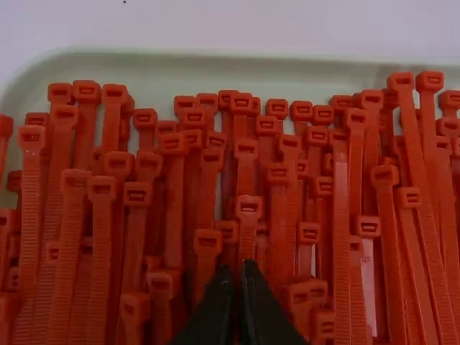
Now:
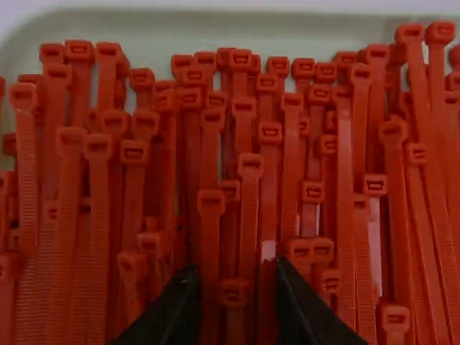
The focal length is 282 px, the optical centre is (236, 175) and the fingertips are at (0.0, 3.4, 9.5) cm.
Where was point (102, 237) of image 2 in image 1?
[103, 279]
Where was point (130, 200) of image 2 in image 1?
[131, 241]
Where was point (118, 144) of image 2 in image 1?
[121, 185]
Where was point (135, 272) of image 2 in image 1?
[137, 315]
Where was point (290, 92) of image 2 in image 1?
[288, 134]
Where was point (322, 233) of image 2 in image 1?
[318, 274]
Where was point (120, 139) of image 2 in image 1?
[123, 180]
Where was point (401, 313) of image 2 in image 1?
out of view
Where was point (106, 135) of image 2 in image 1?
[110, 177]
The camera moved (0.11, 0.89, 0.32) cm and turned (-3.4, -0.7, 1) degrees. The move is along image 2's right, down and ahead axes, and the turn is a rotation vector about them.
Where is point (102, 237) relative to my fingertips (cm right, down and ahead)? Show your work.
Match in image 1: (103, 279)
Lens distortion: small
Without the rotation = (103, 279) rotated by (3.4, 0.7, -1) degrees = (111, 262)
Parallax in y = 262 - 237 = 25 px
Pixels from centre = 262 - 175 = 87 px
Depth = (focal length * move down - pixels from centre * move ahead) / parallax = (282 * 0.89 - 87 * 0.32) / 25 = (250.98 - 27.84) / 25 = 223.14 / 25 = 8.9 cm
Right of the camera = (x - centre x) * depth / focal length = (102 - 236) * 8.9 / 282 = -4.2 cm
Down from the camera = (y - centre y) * depth / focal length = (237 - 175) * 8.9 / 282 = 2.0 cm
Offset = (right, down, depth) - fingertips = (-4.2, 2.0, 8.9) - (0.0, 3.4, 9.5) = (-4.2, -1.4, -0.6) cm
Is that point where the fingertips would close? maybe
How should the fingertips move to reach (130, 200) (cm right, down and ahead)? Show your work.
Match in image 1: (131, 241)
Lens distortion: small
Without the rotation = (131, 241) rotated by (3.4, 0.7, -1) degrees = (137, 225)
Parallax in y = 225 - 200 = 25 px
Pixels from centre = 225 - 175 = 50 px
Depth = (focal length * move down - pixels from centre * move ahead) / parallax = (282 * 0.89 - 50 * 0.32) / 25 = (250.98 - 16) / 25 = 234.98 / 25 = 9.4 cm
Right of the camera = (x - centre x) * depth / focal length = (130 - 236) * 9.4 / 282 = -3.5 cm
Down from the camera = (y - centre y) * depth / focal length = (200 - 175) * 9.4 / 282 = 0.8 cm
Offset = (right, down, depth) - fingertips = (-3.5, 0.8, 9.4) - (0.0, 3.4, 9.5) = (-3.5, -2.6, -0.1) cm
Is that point where the fingertips would close? no
